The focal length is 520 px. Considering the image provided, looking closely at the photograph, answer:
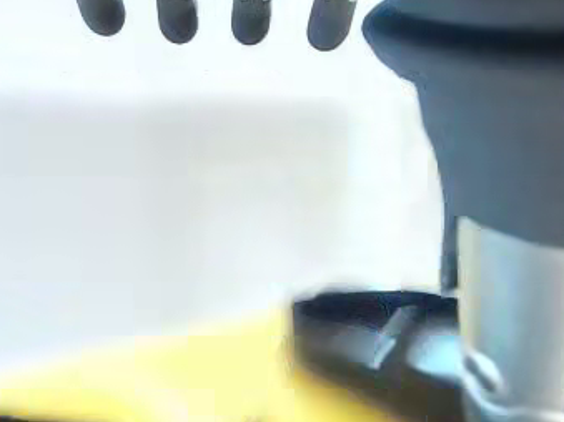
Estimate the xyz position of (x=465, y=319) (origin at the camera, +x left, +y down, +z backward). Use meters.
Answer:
(-0.035, 0.021, -0.109)

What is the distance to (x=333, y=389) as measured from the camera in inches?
8.68

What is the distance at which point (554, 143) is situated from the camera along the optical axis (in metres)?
0.07

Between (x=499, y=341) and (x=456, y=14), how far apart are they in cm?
6.4

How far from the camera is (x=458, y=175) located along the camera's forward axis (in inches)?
3.41

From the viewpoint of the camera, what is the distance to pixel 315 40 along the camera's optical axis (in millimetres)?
177

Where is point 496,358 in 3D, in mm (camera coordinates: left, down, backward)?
(-39, 27, -107)

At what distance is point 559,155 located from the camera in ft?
0.24

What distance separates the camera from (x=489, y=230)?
90 mm

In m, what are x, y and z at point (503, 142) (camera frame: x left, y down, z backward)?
(-0.029, -0.010, -0.075)

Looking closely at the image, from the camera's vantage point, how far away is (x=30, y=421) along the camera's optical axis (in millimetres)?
168

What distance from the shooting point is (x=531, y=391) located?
0.350 ft

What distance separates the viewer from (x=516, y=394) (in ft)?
0.36
